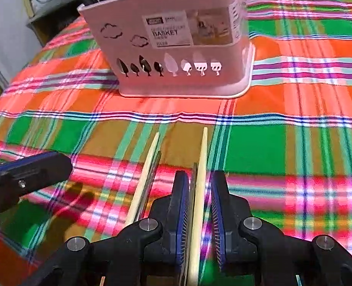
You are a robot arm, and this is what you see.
I need to know: is the spot at pixel x=321, y=209 nearer the camera than the pink utensil basket at x=176, y=42 is? Return a boolean.
Answer:
true
What's the range from the camera to the spot at pixel x=239, y=59?
Answer:
around 188 millimetres
Can you tell if the spot at pixel x=218, y=179 is closer to the camera than the spot at pixel x=170, y=35? Return a boolean.
Answer:
true
Going by depth from the camera, is the spot at pixel x=30, y=47 the nearer one relative to the spot at pixel x=35, y=142? Return a boolean.
Answer:
false
Could you estimate how far the spot at pixel x=37, y=5 is from the camera?
Answer:
around 1190 millimetres
how far is the spot at pixel x=30, y=47 from the pink utensil basket at x=176, y=42 in real life
Answer:
around 1483 millimetres
